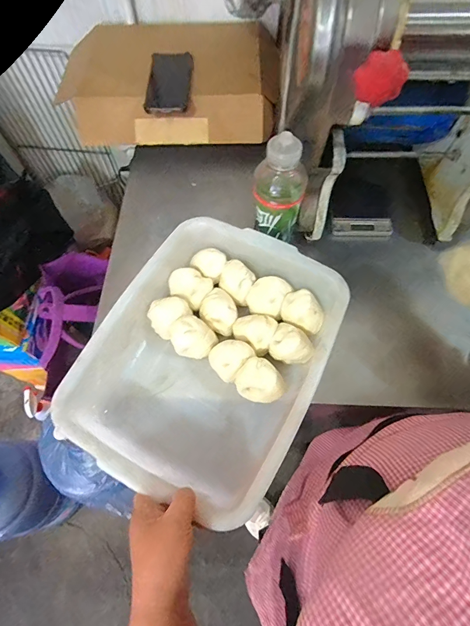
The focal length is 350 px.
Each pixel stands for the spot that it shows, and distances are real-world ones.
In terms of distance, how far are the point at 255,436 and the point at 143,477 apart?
0.161m

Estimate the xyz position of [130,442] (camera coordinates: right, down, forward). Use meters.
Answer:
(-0.140, 0.173, 0.468)

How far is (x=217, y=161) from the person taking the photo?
0.692 meters

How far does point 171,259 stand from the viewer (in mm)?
519

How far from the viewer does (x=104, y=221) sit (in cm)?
101.2

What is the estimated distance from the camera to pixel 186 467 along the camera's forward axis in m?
0.455

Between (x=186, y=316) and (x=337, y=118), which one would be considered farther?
(x=186, y=316)

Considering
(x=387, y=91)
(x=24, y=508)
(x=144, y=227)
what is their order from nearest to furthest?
(x=387, y=91) < (x=144, y=227) < (x=24, y=508)

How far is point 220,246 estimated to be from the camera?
21.12 inches

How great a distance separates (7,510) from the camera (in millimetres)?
875

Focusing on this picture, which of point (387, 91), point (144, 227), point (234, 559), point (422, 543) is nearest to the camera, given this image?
point (422, 543)

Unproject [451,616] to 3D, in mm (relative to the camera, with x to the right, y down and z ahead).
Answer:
(105, 147, 169)

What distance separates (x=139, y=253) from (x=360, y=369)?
0.415 m

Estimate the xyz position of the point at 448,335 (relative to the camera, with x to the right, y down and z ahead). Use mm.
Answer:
(339, 36, 555)

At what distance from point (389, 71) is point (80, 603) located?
4.898ft

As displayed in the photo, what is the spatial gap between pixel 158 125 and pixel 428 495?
0.695 m

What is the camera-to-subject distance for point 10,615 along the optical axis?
1.077 meters

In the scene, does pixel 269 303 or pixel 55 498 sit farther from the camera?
pixel 55 498

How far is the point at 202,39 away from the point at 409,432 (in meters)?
0.760

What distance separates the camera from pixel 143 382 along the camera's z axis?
1.697 ft

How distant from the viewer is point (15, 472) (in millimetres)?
906

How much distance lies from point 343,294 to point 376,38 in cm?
27.3

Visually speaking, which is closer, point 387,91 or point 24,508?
point 387,91
